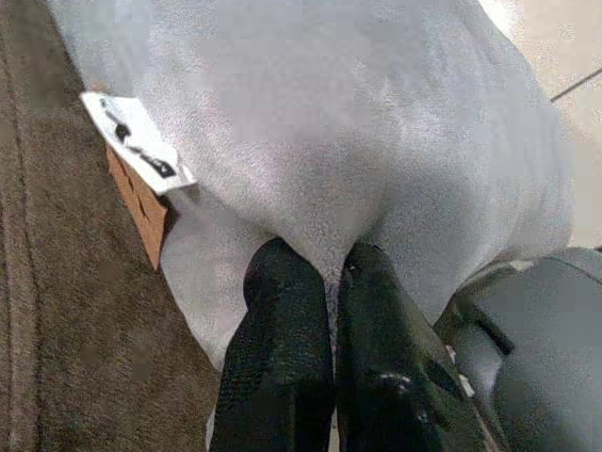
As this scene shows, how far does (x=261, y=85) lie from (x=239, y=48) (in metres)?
0.010

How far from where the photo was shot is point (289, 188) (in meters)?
0.082

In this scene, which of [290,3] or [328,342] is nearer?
[328,342]

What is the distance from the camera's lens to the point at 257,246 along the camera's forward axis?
0.091 m

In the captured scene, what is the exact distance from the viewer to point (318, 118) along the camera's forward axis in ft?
0.286

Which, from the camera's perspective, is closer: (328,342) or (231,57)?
(328,342)

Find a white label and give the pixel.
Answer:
[136, 141]

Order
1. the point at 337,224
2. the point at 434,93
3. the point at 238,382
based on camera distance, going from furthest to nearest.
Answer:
the point at 434,93
the point at 337,224
the point at 238,382

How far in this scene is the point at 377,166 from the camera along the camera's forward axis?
0.297ft

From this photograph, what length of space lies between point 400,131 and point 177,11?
0.055 m

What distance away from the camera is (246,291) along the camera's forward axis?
0.077m

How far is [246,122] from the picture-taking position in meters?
0.085

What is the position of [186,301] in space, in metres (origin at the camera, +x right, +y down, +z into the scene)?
(-0.033, 0.022, 0.125)

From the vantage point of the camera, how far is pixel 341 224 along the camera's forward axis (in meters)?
0.083

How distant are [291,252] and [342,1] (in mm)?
60

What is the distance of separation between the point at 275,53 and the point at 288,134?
0.062 ft

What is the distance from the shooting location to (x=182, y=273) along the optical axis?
0.123 m

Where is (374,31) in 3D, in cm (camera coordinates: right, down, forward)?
(1.7, -4.6, 10.2)
